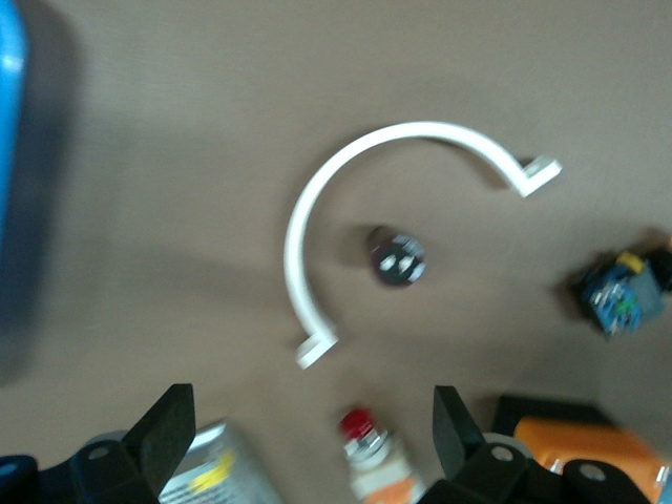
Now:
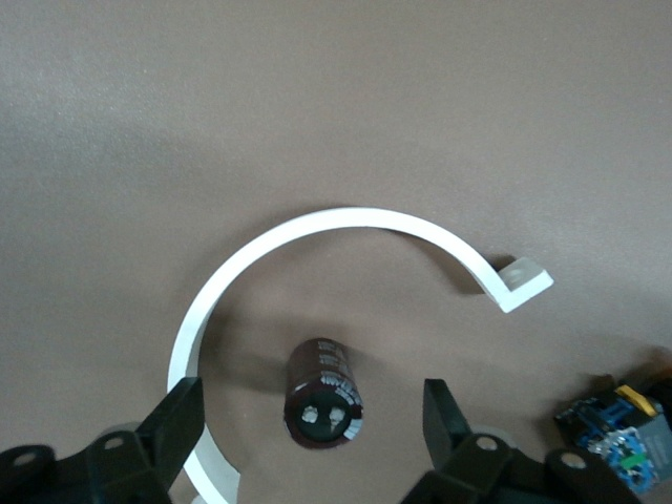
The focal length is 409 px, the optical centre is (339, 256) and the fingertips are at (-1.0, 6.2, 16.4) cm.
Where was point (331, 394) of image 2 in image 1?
[400, 249]
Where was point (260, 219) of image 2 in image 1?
[341, 139]
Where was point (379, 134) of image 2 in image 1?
[427, 69]
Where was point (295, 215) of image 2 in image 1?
[367, 134]
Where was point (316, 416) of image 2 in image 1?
[391, 264]
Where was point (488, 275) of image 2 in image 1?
[511, 166]
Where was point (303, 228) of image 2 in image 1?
[376, 138]
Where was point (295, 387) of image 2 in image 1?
[374, 249]
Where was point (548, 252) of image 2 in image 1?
[561, 152]
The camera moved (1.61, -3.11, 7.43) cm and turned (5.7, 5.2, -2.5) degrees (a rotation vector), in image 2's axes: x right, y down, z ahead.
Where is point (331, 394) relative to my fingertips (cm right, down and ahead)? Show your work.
Same point in image 1: (400, 249)
Lens distortion: small
With the camera's turn undone = (400, 249) rotated by (-5.7, -5.2, 2.5) degrees = (362, 292)
Parallax in y = 292 - 394 = -102 px
Pixels from centre = 292 - 256 = 36 px
Depth = (focal length · move down - pixels from centre · move ahead) / parallax = (409 · (-3.11) - 36 · 7.43) / (-102) = (-1271.99 - 267.48) / (-102) = -1539.47 / (-102) = 15.1 cm
Right of the camera = (x - centre x) · depth / focal length = (331 - 339) · 15.1 / 409 = -0.3 cm
Down from the camera = (y - centre y) · depth / focal length = (394 - 256) · 15.1 / 409 = 5.1 cm
From the fingertips = (right, down, depth) - fingertips = (-0.3, 5.1, 15.1) - (-1.0, 6.2, 16.4) = (0.7, -1.1, -1.3) cm
Between the fingers? maybe
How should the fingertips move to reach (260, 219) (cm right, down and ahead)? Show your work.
Same point in image 1: (341, 139)
Lens distortion: small
With the camera's turn undone = (341, 139) rotated by (-5.7, -5.2, 2.5) degrees = (308, 181)
Parallax in x = 308 - 260 = 48 px
Pixels from centre = 308 - 339 = -31 px
Depth = (focal length · move right - pixels from centre · move ahead) / parallax = (409 · 1.61 - (-31) · 7.43) / 48 = (658.49 - (-230.33)) / 48 = 888.82 / 48 = 18.5 cm
Right of the camera = (x - centre x) · depth / focal length = (260 - 339) · 18.5 / 409 = -3.6 cm
Down from the camera = (y - centre y) · depth / focal length = (219 - 256) · 18.5 / 409 = -1.7 cm
From the fingertips = (right, down, depth) - fingertips = (-3.6, -1.7, 18.5) - (-1.0, 6.2, 16.4) = (-2.6, -7.9, 2.1) cm
Between the fingers? no
